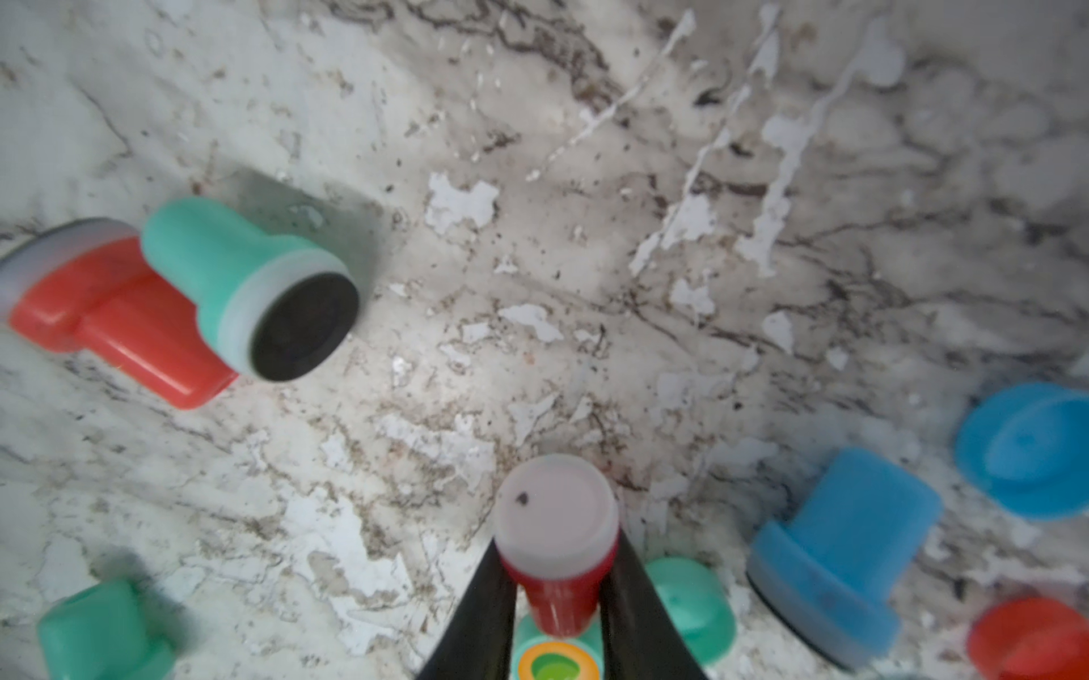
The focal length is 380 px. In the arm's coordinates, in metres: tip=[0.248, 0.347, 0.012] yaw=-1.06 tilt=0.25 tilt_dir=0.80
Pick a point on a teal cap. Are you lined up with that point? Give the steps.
Teal cap: pixel (699, 606)
Spot straight below the gripper: (549, 555)
Error right in the image: about 0.038 m
Error up in the image: about -0.011 m
Image right, in the arm's axes = (cos(yaw), sin(yaw)) = (cos(-1.06), sin(-1.06)) = (0.489, -0.872)
Image up, in the arm's axes = (-sin(yaw), cos(yaw)) = (0.872, 0.489)
Move = error right * image right + error up * image up = 0.038 * (0.489, -0.872) + (-0.011) * (0.872, 0.489) = (0.009, -0.039) m
New position = tip + move = (0.248, 0.347) + (0.009, -0.039) = (0.257, 0.308) m
Length of the move = sqrt(0.009^2 + (-0.039)^2) = 0.040 m
Lined up (within 0.02 m)? 0.040 >= 0.02, so no
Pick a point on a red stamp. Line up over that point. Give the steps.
Red stamp: pixel (559, 594)
Spot straight below the gripper: (549, 555)
Error right in the image: about 0.004 m
Error up in the image: about 0.008 m (measured parallel to the ground, though from here the point appears below the landing spot)
Image right, in the arm's axes = (cos(yaw), sin(yaw)) = (cos(-1.06), sin(-1.06)) = (0.489, -0.872)
Image up, in the arm's axes = (-sin(yaw), cos(yaw)) = (0.872, 0.489)
Move = error right * image right + error up * image up = 0.004 * (0.489, -0.872) + 0.008 * (0.872, 0.489) = (0.009, 0.000) m
New position = tip + move = (0.248, 0.347) + (0.009, 0.000) = (0.257, 0.347) m
Length of the move = sqrt(0.009^2 + 0.000^2) = 0.009 m
Lined up to begin with (within 0.02 m)? 0.009 < 0.02, so yes
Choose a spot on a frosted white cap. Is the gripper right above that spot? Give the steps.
Frosted white cap: pixel (556, 519)
Spot straight below the gripper: (549, 555)
Error right in the image: about 0.003 m
Error up in the image: about 0.021 m
Image right, in the arm's axes = (cos(yaw), sin(yaw)) = (cos(-1.06), sin(-1.06)) = (0.489, -0.872)
Image up, in the arm's axes = (-sin(yaw), cos(yaw)) = (0.872, 0.489)
Move = error right * image right + error up * image up = 0.003 * (0.489, -0.872) + 0.021 * (0.872, 0.489) = (0.020, 0.008) m
New position = tip + move = (0.248, 0.347) + (0.020, 0.008) = (0.268, 0.355) m
Length of the move = sqrt(0.020^2 + 0.008^2) = 0.022 m
Lined up (within 0.02 m)? 0.022 >= 0.02, so no
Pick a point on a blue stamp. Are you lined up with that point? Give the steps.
Blue stamp: pixel (848, 553)
Spot straight below the gripper: (549, 555)
Error right in the image: about 0.059 m
Error up in the image: about 0.016 m
Image right, in the arm's axes = (cos(yaw), sin(yaw)) = (cos(-1.06), sin(-1.06)) = (0.489, -0.872)
Image up, in the arm's axes = (-sin(yaw), cos(yaw)) = (0.872, 0.489)
Move = error right * image right + error up * image up = 0.059 * (0.489, -0.872) + 0.016 * (0.872, 0.489) = (0.043, -0.044) m
New position = tip + move = (0.248, 0.347) + (0.043, -0.044) = (0.291, 0.303) m
Length of the move = sqrt(0.043^2 + (-0.044)^2) = 0.062 m
Lined up (within 0.02 m)? 0.062 >= 0.02, so no
